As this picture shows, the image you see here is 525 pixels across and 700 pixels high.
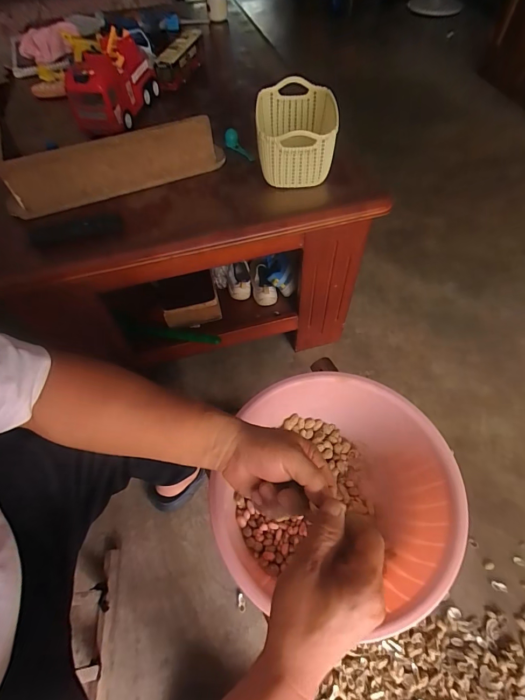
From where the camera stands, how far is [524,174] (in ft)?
4.312

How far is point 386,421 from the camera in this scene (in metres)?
0.498

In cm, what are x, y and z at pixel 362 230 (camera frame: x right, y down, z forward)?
(19.3, -23.0, 67.2)

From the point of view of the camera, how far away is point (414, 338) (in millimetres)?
1001

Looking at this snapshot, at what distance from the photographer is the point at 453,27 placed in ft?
6.640

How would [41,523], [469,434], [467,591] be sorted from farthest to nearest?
[469,434]
[467,591]
[41,523]

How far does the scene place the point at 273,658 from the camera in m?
0.248

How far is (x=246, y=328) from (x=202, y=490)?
392mm

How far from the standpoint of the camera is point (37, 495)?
41.4 cm

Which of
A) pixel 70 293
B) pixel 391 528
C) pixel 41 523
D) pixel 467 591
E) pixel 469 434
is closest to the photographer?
pixel 41 523

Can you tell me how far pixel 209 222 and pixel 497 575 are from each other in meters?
0.882

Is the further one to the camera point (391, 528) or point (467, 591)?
point (467, 591)

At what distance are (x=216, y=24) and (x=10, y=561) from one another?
4.823 feet

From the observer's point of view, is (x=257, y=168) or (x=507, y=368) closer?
(x=257, y=168)

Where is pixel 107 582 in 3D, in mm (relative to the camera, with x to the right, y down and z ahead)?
(-304, 456, 690)

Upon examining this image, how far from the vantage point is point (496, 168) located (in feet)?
4.341

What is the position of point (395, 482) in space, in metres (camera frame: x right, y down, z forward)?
(0.198, 0.196, 0.518)

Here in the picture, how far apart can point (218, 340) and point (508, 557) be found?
759 millimetres

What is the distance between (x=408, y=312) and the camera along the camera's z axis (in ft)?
3.412

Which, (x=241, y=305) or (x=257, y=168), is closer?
(x=257, y=168)

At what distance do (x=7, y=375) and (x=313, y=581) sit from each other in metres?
0.312

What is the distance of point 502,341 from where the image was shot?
96.5 cm

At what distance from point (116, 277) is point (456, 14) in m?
2.559
